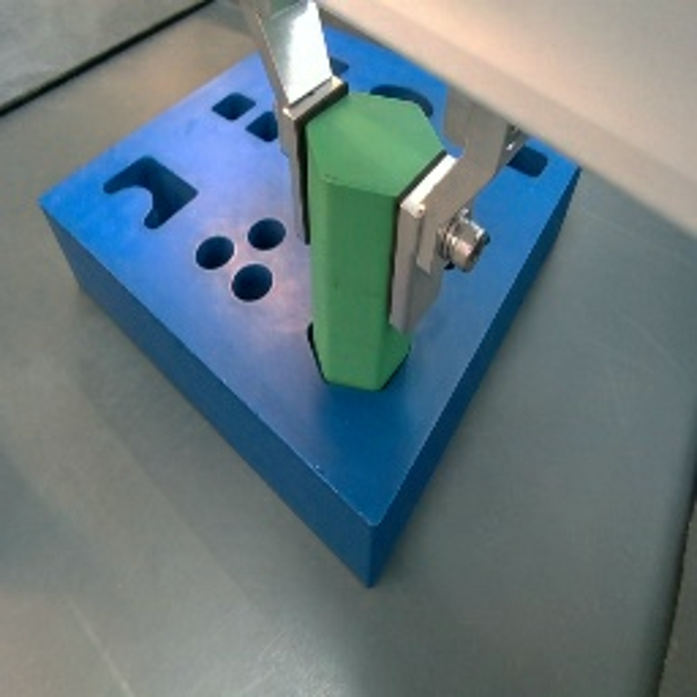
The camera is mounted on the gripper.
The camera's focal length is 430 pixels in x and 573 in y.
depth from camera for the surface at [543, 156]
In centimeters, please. Approximately 25.0 cm
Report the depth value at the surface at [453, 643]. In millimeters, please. Approximately 169 mm
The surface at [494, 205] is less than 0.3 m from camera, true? Yes
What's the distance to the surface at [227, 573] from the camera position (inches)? Approximately 7.2 in
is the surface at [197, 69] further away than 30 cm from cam Yes
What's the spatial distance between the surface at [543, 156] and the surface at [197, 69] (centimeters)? Approximately 33.1 cm
